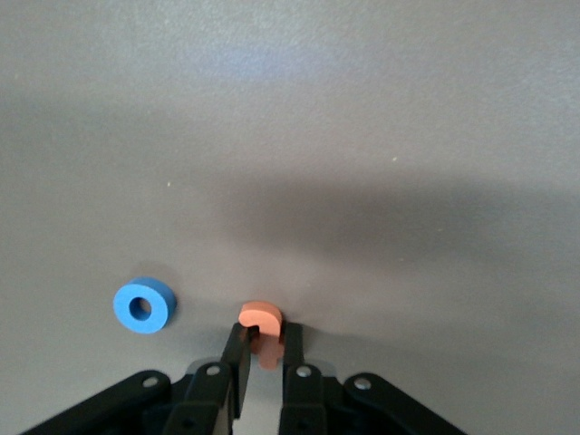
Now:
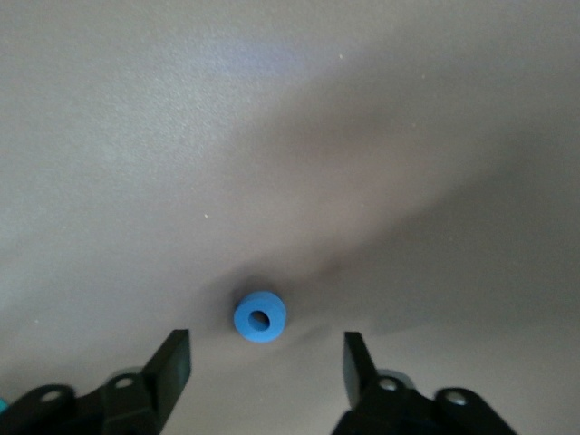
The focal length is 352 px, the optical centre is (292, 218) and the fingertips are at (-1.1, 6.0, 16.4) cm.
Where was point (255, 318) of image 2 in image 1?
[140, 303]
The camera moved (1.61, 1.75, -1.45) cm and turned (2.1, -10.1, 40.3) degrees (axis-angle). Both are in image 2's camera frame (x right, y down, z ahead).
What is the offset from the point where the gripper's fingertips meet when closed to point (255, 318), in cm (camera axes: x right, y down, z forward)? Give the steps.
Same point in image 1: (140, 303)
Lens distortion: small
With the camera's turn undone = (140, 303) rotated by (-2.1, 10.1, -40.3) degrees = (294, 368)
Disparity in y = 368 - 318 = 50 px
Pixels from centre = 368 - 218 = 150 px
Depth = (focal length × move down - pixels from centre × move ahead) / disparity = (352 × 1.75 - 150 × (-1.45)) / 50 = (616 - (-217.5)) / 50 = 833.5 / 50 = 16.7 cm
Right of the camera = (x - centre x) × depth / focal length = (255 - 292) × 16.7 / 352 = -1.8 cm
Down from the camera = (y - centre y) × depth / focal length = (318 - 218) × 16.7 / 352 = 4.7 cm
Offset = (right, down, depth) - fingertips = (-1.8, 4.7, 16.7) - (-1.1, 6.0, 16.4) = (-0.7, -1.3, 0.3) cm
Between the fingers? maybe
